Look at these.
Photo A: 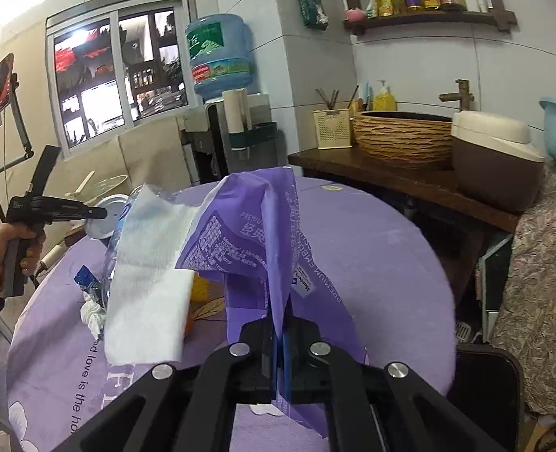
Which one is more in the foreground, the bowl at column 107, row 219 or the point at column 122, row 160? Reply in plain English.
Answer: Pretty sure it's the bowl at column 107, row 219.
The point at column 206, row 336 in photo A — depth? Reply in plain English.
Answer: 238 mm or so.
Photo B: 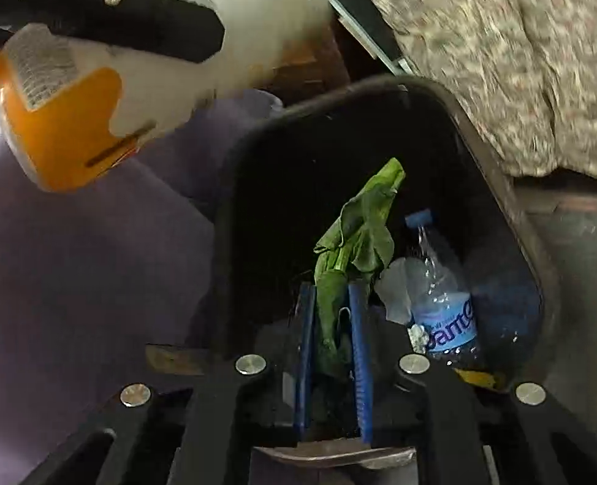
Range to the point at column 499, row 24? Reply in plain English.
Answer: Its depth is about 326 mm.
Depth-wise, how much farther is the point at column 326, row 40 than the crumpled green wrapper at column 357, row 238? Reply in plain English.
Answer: The point at column 326, row 40 sits 407 mm further back.
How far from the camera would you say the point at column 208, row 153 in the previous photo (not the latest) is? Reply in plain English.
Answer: Its depth is about 1011 mm.
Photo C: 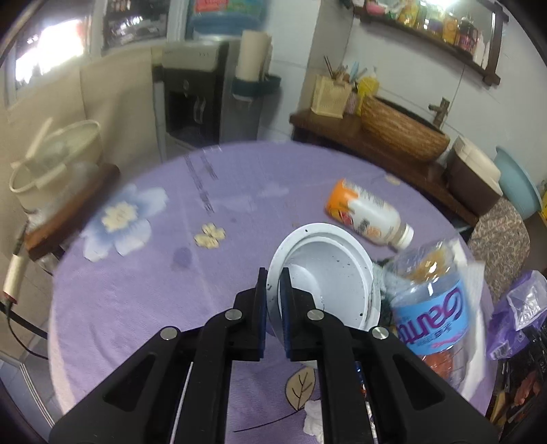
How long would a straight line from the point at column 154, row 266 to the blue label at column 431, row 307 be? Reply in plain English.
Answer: approx 282 mm
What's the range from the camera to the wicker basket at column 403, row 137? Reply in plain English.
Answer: About 545 mm.
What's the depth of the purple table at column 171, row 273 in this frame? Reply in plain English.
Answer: I'd estimate 219 mm.
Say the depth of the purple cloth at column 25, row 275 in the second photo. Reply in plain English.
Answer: Looks like 140 mm.
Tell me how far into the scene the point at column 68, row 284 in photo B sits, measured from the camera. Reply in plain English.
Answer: It's about 161 mm away.
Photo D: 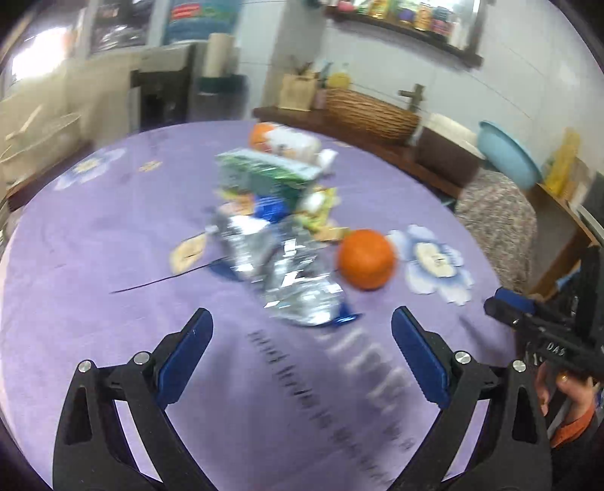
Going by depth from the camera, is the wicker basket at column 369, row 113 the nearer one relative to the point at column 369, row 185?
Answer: no
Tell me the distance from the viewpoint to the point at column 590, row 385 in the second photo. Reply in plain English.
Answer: 500 mm, roughly.
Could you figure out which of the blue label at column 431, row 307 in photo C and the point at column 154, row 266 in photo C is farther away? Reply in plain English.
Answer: The farther one is the point at column 154, row 266 in photo C.
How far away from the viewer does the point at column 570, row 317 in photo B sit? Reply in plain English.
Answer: I'd say 584 mm.
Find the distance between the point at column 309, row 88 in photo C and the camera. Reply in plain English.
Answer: Looks like 693 mm.
